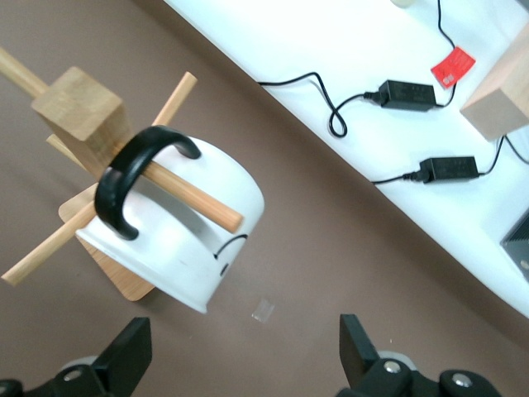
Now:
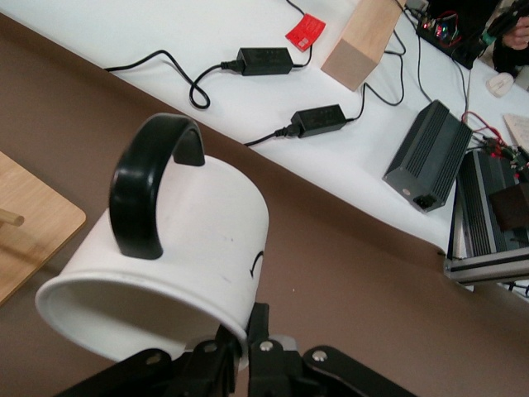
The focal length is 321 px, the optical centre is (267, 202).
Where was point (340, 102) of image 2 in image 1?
[475, 153]
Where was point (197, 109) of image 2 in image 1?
[333, 137]
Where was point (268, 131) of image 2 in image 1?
[396, 172]
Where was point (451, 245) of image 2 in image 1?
out of view
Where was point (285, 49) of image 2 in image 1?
[431, 86]
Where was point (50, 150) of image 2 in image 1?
hidden
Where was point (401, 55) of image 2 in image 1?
out of view
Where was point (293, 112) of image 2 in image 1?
[424, 156]
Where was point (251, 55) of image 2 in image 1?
[397, 89]
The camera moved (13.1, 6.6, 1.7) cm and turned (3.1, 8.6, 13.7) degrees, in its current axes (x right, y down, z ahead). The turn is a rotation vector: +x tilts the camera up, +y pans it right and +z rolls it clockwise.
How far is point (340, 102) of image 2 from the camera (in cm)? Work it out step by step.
Match in image 1: (475, 153)
Lens distortion: small
Without the rotation = (475, 153) rotated by (-3.1, -8.6, -13.7) degrees = (397, 135)
Parallax in x = 397 - 340 = 57 px
Pixels from centre = 397 - 267 = 130 px
Depth = (focal length * move right - pixels from centre * move ahead) / parallax = (321 * 13.1 - 130 * 1.7) / 57 = (4205.1 - 221) / 57 = 3984.1 / 57 = 69.9 cm
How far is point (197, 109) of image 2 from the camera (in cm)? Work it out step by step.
Match in image 1: (333, 137)
Lens distortion: small
Without the rotation = (333, 137) rotated by (-3.1, -8.6, -13.7) degrees = (269, 148)
Parallax in x = 269 - 197 = 72 px
Pixels from centre = 269 - 267 = 2 px
Depth = (focal length * move right - pixels from centre * move ahead) / parallax = (321 * 13.1 - 2 * 1.7) / 72 = (4205.1 - 3.4) / 72 = 4201.7 / 72 = 58.4 cm
